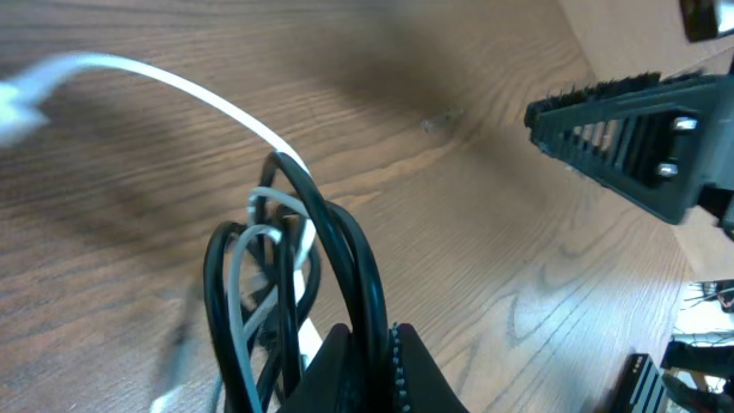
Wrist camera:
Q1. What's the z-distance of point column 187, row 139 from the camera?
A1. 29.1 cm

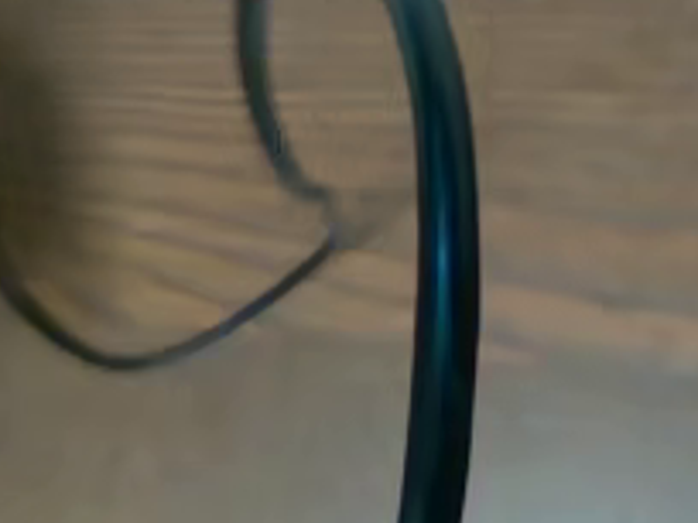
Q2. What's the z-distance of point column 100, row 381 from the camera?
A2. 45.2 cm

